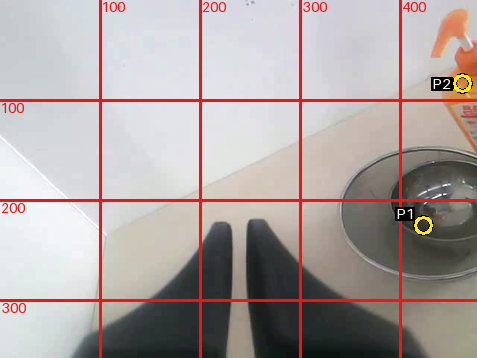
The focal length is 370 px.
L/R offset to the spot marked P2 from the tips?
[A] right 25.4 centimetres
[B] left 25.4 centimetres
[A]
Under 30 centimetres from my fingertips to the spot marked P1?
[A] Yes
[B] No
[B]
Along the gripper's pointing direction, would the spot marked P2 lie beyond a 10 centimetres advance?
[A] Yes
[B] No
[A]
